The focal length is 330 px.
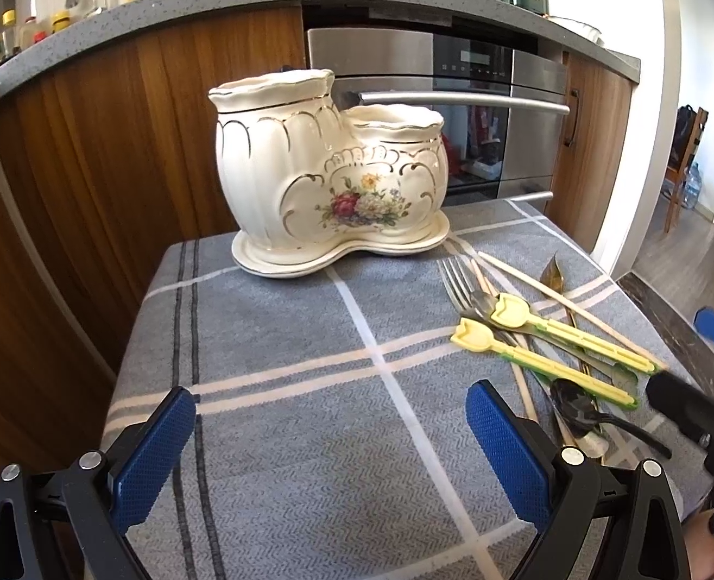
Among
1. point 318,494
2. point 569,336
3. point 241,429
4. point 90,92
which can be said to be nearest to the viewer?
point 318,494

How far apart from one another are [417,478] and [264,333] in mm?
136

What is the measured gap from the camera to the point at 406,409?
0.18m

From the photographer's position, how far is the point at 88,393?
42.3 cm

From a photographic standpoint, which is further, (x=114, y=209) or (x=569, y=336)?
(x=114, y=209)

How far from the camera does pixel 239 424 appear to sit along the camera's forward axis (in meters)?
0.17

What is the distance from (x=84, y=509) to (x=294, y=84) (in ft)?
0.68

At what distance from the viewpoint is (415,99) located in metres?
0.42

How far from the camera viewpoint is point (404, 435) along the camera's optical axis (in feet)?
0.54

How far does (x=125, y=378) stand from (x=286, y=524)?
0.15 m

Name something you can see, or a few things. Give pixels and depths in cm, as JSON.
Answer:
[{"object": "grey checked worktop", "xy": [303, 423], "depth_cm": 16.9}, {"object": "cream floral ceramic holder", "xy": [330, 179], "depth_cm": 20.8}]

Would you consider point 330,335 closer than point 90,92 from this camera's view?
Yes

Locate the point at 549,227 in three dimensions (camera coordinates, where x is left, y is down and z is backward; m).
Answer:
(-0.217, -0.070, -0.328)

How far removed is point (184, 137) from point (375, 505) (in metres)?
0.45

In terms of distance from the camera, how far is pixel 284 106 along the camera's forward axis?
0.568ft

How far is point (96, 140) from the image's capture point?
304 millimetres

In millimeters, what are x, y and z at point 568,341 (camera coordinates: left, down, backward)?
(-144, 34, -192)

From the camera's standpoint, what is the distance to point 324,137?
0.634ft
